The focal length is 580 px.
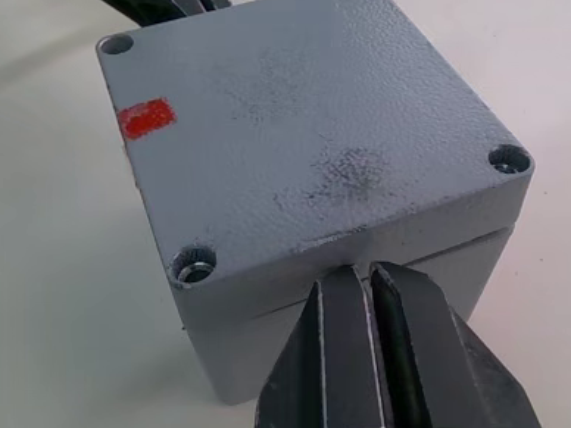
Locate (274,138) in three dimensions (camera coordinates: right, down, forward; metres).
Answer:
(-0.002, -0.014, 0.112)

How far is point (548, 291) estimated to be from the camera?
148 mm

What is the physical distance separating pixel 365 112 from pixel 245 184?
3.0 centimetres

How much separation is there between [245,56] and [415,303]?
0.231 feet

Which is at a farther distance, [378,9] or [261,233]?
[378,9]

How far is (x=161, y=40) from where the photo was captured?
133mm

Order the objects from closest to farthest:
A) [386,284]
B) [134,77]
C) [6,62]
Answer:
[386,284] → [134,77] → [6,62]

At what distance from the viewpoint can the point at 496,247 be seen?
0.118 metres

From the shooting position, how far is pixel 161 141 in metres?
0.113

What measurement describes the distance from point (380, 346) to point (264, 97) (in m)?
0.062

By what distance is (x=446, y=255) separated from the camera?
113mm

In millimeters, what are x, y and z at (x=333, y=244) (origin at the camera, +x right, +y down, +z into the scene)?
(8, 5, 96)

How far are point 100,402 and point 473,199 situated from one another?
99 millimetres

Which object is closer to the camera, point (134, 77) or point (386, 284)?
point (386, 284)

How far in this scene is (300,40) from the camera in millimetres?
132

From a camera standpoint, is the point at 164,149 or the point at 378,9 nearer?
the point at 164,149

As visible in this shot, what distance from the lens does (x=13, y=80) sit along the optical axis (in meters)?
0.222

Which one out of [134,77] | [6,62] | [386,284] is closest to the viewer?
[386,284]

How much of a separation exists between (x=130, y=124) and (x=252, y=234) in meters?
0.038

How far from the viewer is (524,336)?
5.54 inches

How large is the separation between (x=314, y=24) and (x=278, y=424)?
0.098 metres

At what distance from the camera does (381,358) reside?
7.4cm

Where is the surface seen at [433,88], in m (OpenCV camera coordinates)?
(0.031, -0.026, 0.119)
